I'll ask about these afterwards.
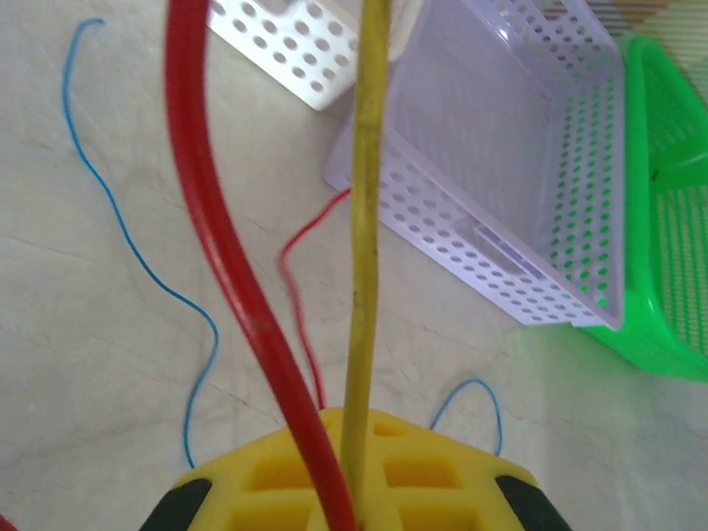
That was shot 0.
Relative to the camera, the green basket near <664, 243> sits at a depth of 0.579 metres.
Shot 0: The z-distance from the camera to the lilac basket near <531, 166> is 0.463 metres.
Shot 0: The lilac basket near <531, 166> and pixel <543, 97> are 0.113 metres apart.
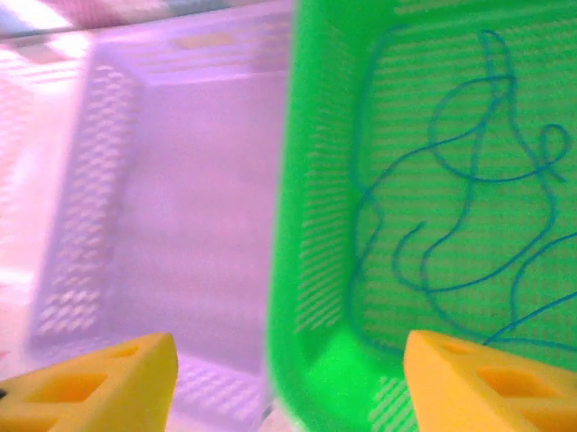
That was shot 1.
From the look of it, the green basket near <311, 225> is 0.252 metres from the camera.
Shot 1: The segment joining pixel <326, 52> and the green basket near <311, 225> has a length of 0.135 metres.
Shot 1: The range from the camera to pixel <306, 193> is 0.247 metres.
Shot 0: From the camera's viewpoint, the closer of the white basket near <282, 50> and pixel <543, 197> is the white basket near <282, 50>.
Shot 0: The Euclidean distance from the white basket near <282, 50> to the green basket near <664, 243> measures 0.570 metres.
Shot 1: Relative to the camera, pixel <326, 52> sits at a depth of 0.272 metres.
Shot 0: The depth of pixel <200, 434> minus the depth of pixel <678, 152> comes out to -0.368 metres.
